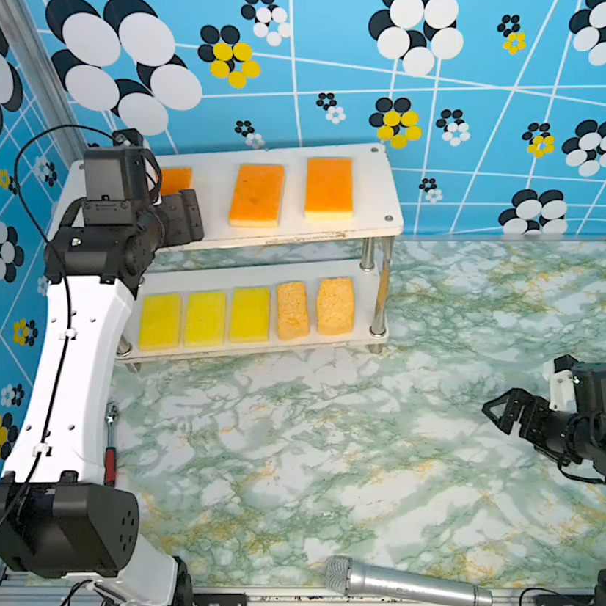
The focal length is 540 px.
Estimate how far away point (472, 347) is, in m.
1.046
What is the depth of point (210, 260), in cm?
119.5
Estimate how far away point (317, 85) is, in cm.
98.6
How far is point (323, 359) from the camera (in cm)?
102.9
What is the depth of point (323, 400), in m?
0.976
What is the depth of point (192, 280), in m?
1.062
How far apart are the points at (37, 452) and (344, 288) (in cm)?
65.6
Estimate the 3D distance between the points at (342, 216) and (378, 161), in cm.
14.3
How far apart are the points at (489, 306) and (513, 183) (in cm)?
27.5
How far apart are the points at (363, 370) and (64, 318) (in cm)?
63.0
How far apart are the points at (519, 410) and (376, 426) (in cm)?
26.5
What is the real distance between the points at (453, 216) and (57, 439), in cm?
98.5
